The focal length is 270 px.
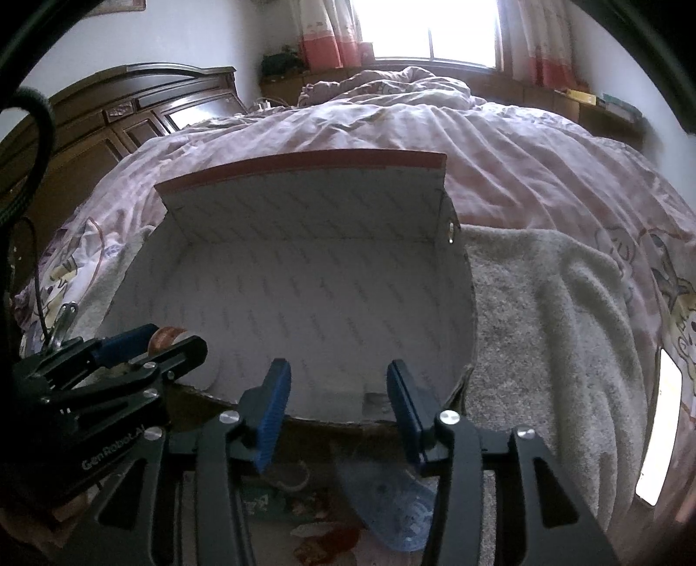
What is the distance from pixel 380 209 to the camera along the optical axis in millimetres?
204

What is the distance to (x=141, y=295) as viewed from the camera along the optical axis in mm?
217

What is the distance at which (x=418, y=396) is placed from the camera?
3.40 inches

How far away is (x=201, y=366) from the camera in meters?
0.171

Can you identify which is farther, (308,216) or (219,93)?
(219,93)

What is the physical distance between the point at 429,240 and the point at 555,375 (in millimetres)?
154

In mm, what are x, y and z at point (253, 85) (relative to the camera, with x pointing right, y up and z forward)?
(-680, 1741, 1597)

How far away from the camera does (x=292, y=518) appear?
4.37 inches

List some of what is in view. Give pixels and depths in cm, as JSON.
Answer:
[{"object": "bed", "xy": [500, 153], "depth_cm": 30.5}]

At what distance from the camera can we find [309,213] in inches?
8.79

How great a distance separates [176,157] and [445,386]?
0.768 meters

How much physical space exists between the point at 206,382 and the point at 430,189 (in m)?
0.214

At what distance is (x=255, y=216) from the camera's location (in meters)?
0.235

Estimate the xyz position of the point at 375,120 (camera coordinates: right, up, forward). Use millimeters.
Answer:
(69, 315, 395)

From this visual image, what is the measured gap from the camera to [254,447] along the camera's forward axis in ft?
0.221

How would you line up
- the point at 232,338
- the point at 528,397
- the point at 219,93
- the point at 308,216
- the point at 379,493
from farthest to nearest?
the point at 219,93 > the point at 308,216 > the point at 232,338 > the point at 528,397 > the point at 379,493

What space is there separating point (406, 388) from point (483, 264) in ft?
0.539

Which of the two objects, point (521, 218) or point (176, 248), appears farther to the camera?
point (176, 248)
